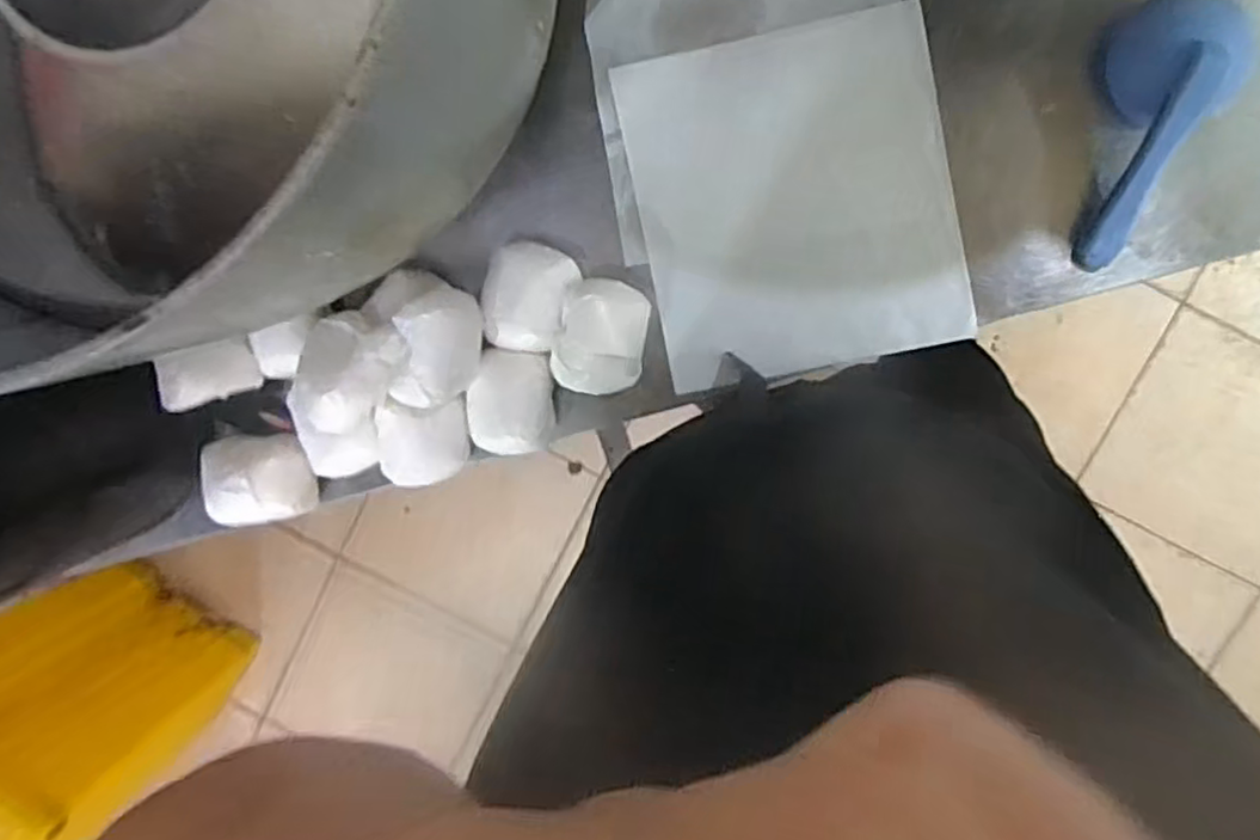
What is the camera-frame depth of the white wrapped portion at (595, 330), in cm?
62.3
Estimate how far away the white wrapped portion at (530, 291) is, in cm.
63.0
